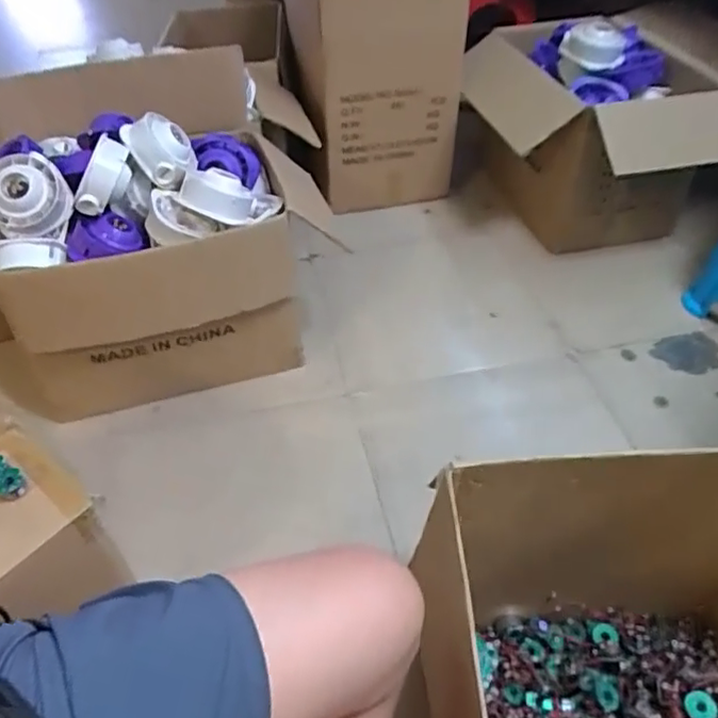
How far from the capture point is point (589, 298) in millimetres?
1582

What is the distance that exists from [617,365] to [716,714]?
0.798 meters

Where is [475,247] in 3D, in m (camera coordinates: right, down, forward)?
(0.312, -0.302, 1.691)

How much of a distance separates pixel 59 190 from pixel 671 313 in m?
1.373

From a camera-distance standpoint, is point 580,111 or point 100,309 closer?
point 100,309

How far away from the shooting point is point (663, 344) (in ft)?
4.859

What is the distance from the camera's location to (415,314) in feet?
5.110

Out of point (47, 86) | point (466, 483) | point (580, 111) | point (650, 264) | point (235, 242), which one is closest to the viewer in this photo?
point (466, 483)

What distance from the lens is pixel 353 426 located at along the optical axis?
50.24 inches

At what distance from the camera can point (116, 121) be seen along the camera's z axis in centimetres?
111.0

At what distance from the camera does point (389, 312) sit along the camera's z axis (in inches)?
61.55

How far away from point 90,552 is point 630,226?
1567mm

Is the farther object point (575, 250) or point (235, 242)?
point (575, 250)

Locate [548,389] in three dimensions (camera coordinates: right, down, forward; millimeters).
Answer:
(424, 66, 1443)

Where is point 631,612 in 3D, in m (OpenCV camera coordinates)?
(0.394, 0.367, 0.958)

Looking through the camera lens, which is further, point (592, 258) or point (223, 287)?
point (592, 258)

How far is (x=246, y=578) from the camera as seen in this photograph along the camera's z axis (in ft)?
1.790

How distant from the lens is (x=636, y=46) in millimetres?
1618

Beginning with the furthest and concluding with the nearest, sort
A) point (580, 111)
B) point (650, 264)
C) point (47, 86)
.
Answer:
point (650, 264), point (580, 111), point (47, 86)

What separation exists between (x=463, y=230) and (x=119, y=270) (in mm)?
994

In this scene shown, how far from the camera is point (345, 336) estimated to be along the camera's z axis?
1.594 meters

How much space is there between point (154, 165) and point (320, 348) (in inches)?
26.11

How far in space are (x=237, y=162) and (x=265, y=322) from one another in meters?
0.325
